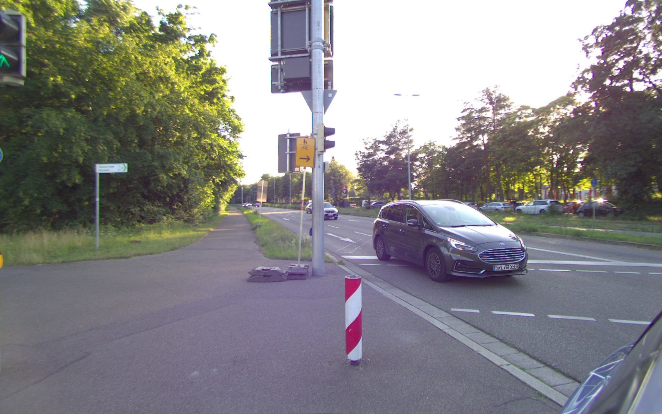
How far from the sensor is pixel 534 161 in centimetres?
5187

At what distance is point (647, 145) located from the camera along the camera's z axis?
971 inches

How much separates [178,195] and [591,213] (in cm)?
3408

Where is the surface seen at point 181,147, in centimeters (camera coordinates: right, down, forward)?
(-913, -337, 2148)

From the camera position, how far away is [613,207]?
28.6 meters

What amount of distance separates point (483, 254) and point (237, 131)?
25.5 metres

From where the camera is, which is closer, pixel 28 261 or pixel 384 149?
pixel 28 261

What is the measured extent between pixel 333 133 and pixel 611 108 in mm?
30677

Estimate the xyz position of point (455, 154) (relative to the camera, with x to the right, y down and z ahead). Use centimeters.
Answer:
(2533, -924, 6691)

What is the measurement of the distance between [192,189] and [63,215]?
7.74m

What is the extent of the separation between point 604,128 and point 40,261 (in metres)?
30.8

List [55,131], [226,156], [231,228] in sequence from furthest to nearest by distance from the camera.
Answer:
[226,156]
[231,228]
[55,131]

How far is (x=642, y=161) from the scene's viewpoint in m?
24.0

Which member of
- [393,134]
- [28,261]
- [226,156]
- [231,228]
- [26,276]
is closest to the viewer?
[26,276]

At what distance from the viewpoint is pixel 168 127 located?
1660cm

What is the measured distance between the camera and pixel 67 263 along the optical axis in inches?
333

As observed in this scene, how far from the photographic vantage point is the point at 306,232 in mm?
19650

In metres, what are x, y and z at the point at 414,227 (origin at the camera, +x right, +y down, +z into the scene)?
(2.02, 0.53, 7.81)

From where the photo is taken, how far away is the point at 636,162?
2731cm

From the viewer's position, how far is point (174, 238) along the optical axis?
44.4ft

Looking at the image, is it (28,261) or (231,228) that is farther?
(231,228)

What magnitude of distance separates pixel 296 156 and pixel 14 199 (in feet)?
41.8
